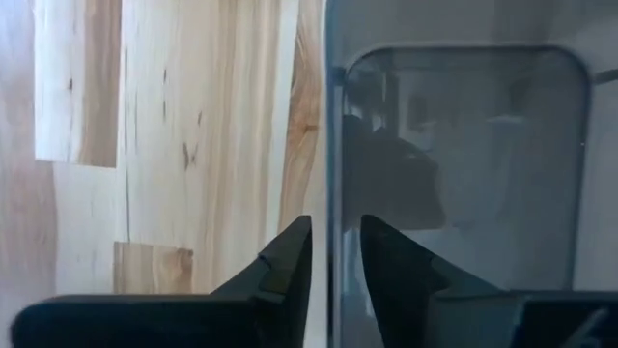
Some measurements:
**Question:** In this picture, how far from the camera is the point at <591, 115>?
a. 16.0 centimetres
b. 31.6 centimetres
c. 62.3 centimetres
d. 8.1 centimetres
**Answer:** a. 16.0 centimetres

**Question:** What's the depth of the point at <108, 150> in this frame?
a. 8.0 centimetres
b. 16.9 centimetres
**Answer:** b. 16.9 centimetres

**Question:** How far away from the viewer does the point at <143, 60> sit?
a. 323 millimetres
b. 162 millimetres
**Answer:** b. 162 millimetres

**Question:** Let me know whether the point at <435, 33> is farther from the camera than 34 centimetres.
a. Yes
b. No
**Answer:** b. No

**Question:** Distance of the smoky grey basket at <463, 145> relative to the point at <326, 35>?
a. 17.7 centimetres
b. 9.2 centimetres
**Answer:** b. 9.2 centimetres

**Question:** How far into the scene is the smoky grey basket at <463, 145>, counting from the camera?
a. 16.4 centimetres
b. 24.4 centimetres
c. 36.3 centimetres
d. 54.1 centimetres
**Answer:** a. 16.4 centimetres

